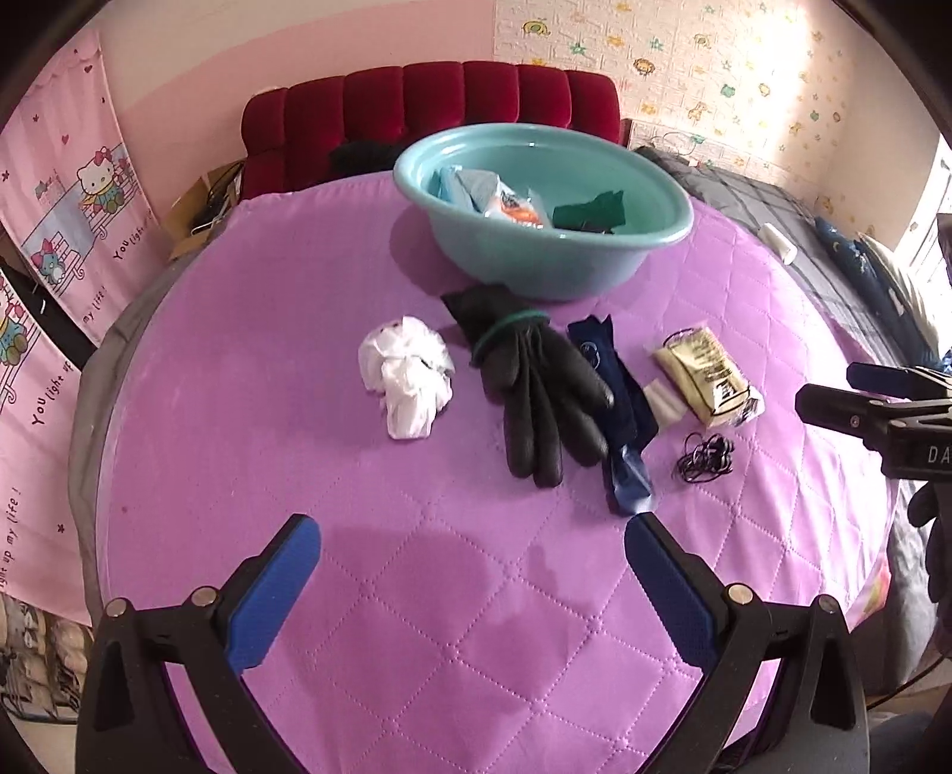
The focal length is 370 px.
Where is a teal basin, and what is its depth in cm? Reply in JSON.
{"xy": [625, 262], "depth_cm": 25.2}
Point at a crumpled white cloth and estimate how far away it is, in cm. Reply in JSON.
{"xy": [408, 375], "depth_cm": 21.4}
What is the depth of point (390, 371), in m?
0.214
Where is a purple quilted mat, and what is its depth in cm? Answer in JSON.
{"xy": [417, 596], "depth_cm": 18.9}
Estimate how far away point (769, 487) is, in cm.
21.1
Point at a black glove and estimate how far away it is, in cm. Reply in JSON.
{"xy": [536, 387], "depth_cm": 23.0}
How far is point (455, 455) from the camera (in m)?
0.234
